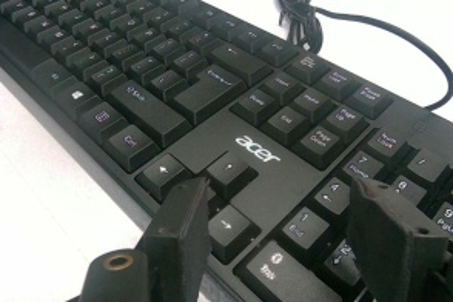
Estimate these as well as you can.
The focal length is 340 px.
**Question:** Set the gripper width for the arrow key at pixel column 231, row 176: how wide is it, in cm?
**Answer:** Roughly 1.7 centimeters

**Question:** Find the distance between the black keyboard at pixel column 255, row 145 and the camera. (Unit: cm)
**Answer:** Roughly 15.1 centimeters

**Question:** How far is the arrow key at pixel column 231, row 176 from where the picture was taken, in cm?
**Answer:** Roughly 13.8 centimeters

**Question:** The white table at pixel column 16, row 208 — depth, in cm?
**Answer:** Roughly 15.2 centimeters

